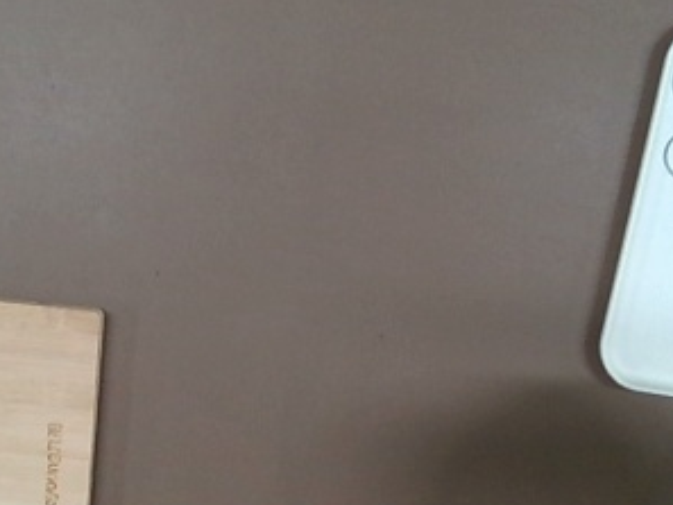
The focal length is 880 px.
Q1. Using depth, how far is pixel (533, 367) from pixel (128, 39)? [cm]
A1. ~37.2 centimeters

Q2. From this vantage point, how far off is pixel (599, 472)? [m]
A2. ~0.660 meters

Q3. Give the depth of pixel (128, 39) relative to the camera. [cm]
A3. ~61.0 centimeters

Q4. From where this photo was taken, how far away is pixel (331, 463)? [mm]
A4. ~643 millimeters

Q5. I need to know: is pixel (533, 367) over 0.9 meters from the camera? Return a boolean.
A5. false

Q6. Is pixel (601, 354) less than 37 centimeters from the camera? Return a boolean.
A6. false

